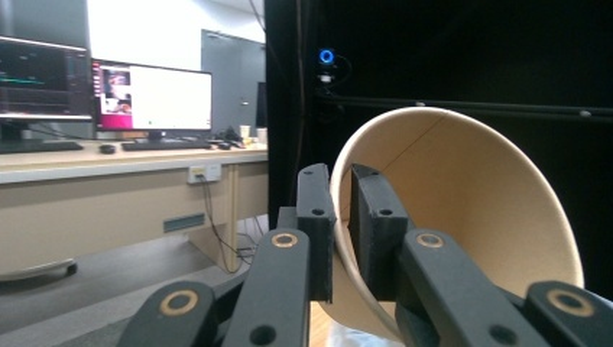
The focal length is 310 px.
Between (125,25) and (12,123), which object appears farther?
(125,25)

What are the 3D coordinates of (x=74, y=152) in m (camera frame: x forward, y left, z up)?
(1.369, 1.023, 0.093)

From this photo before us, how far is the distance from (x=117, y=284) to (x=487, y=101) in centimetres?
190.6

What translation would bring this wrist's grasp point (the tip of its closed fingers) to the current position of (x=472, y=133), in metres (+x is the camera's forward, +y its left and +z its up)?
(0.033, -0.068, 0.026)

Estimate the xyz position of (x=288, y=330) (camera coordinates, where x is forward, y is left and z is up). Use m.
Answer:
(0.048, 0.003, -0.024)

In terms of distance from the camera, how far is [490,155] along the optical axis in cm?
14.7

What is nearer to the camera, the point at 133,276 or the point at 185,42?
the point at 133,276

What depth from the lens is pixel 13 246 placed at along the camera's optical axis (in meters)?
1.16

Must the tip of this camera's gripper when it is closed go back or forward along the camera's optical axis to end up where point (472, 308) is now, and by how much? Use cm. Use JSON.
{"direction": "back", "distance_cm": 6.2}

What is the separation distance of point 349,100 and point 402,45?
33.2 cm

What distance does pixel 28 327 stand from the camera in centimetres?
131.1

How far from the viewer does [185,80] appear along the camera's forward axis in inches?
69.88

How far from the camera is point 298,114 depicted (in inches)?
60.29

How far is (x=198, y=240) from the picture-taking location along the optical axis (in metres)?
2.08

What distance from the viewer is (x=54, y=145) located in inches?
55.18

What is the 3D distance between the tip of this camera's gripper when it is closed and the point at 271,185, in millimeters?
1489

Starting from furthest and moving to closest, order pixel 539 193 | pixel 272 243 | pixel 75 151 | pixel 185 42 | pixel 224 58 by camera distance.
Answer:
pixel 224 58 → pixel 185 42 → pixel 75 151 → pixel 539 193 → pixel 272 243

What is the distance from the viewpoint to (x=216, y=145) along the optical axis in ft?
5.93

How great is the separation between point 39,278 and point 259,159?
1.31m

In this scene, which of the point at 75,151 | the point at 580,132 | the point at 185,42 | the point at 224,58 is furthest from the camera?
the point at 224,58

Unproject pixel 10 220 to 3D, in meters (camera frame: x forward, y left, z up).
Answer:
(1.129, 1.073, -0.170)

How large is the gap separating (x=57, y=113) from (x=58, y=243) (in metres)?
0.62

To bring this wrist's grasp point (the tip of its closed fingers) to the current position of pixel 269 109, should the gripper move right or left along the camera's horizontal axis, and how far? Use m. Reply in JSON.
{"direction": "left", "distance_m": 0.184}

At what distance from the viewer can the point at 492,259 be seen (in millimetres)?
150

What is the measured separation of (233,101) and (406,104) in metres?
3.83

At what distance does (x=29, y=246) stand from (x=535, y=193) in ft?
5.20

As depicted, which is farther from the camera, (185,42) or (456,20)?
(185,42)
